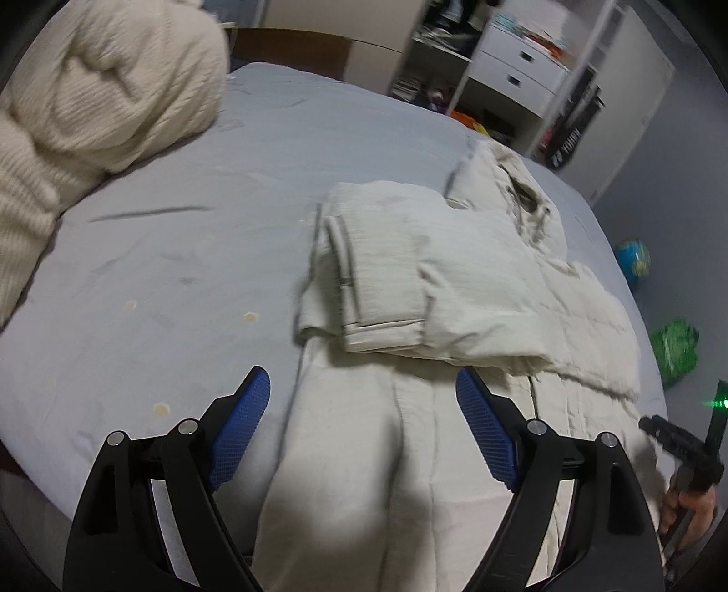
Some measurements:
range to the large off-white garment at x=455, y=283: 0.204 m
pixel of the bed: x=181, y=254
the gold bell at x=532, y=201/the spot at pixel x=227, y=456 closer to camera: Gold bell not found
